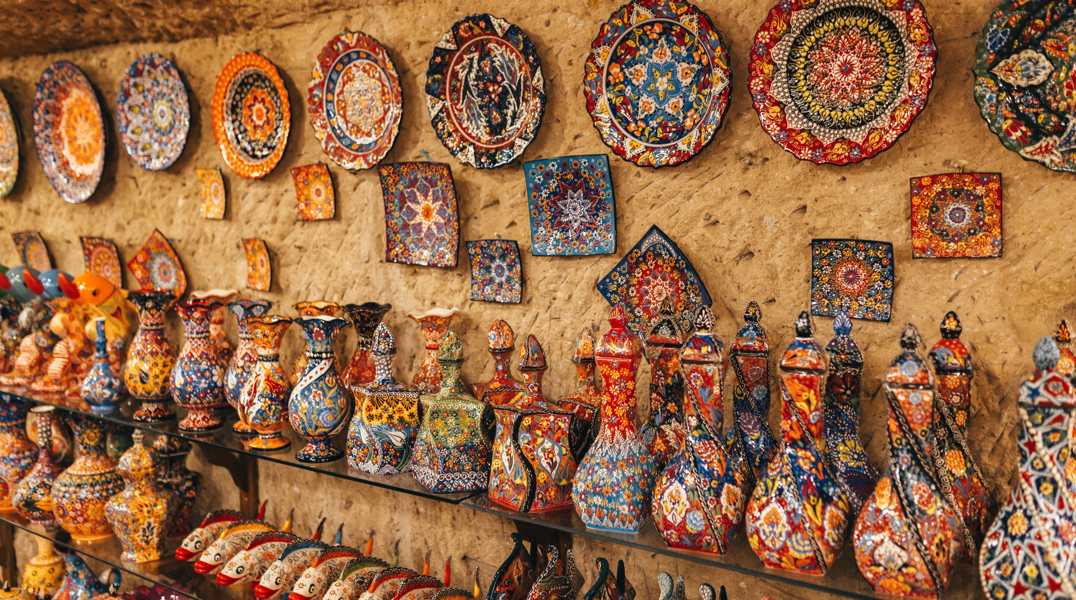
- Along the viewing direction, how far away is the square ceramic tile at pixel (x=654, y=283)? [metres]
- Roughly 1.38 m.
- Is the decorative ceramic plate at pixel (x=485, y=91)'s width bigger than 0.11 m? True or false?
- True.
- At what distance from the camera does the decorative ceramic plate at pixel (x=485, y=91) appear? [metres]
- Roughly 1.51 m.
